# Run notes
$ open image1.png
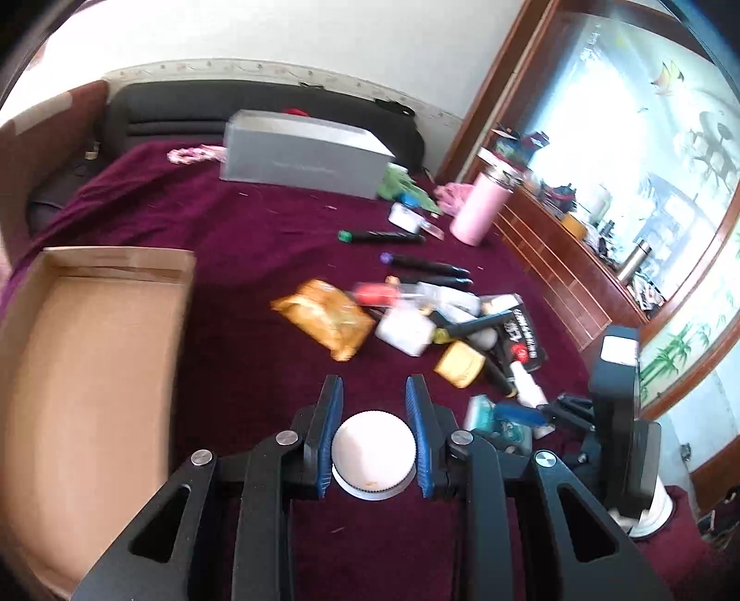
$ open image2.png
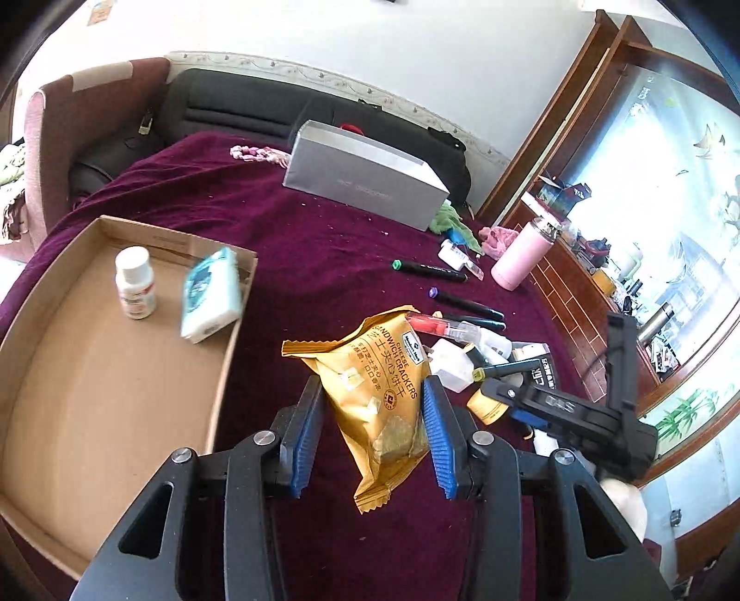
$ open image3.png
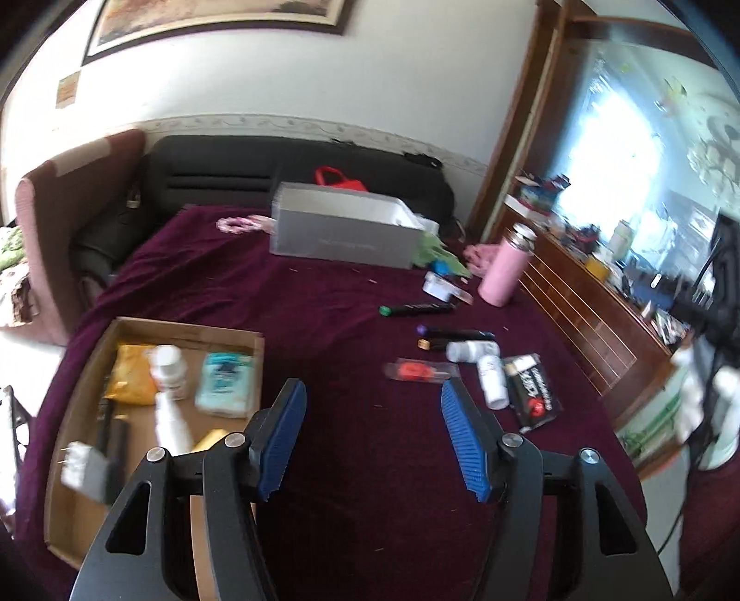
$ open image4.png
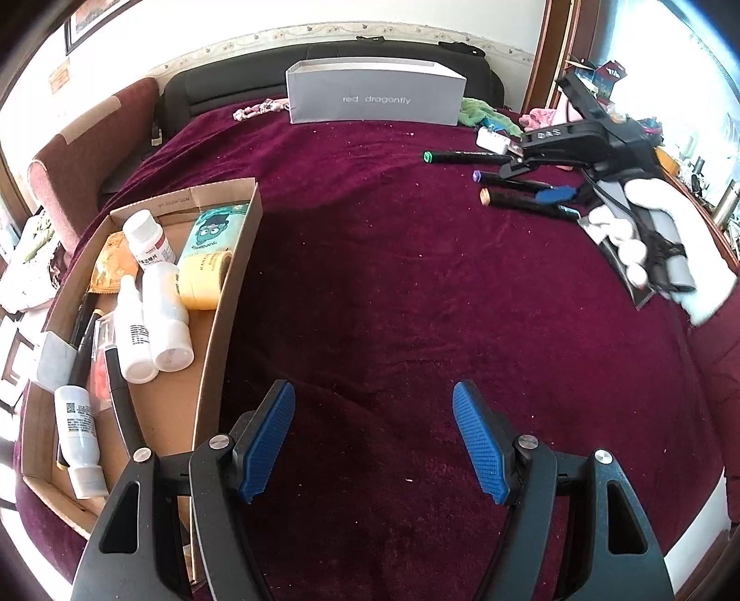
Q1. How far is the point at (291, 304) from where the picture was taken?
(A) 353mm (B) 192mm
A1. B

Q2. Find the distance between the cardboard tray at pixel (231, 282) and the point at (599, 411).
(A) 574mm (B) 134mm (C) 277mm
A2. C

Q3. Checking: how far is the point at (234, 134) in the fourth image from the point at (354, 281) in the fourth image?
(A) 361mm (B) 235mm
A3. A

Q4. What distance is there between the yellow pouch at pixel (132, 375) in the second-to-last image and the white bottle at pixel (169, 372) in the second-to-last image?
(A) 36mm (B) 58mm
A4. B

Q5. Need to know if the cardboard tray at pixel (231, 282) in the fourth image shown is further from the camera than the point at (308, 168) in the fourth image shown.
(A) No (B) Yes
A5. A

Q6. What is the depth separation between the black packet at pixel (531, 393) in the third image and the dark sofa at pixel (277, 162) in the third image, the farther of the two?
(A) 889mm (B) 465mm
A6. A

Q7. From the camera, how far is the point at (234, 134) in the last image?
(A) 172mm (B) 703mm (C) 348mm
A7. C

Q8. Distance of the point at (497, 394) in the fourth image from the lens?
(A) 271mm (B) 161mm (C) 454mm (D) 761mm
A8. B

